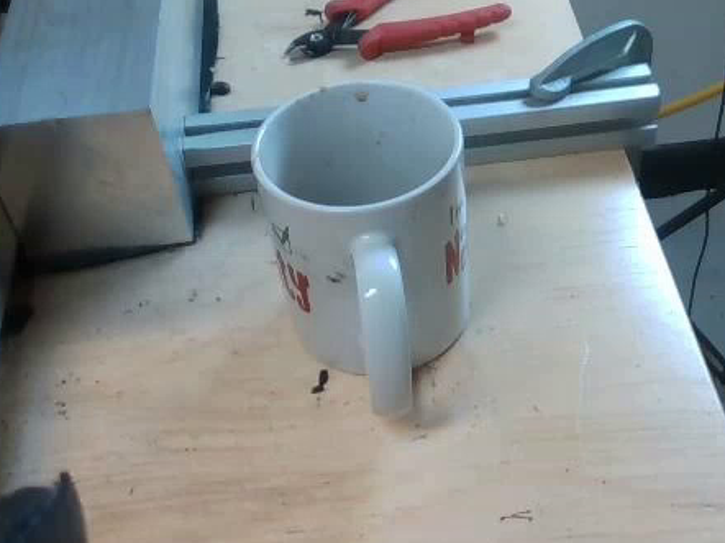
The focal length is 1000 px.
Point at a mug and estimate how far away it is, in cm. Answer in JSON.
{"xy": [364, 220], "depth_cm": 36.4}
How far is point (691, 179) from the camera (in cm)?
163.3
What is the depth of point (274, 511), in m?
0.393
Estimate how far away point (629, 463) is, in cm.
39.8
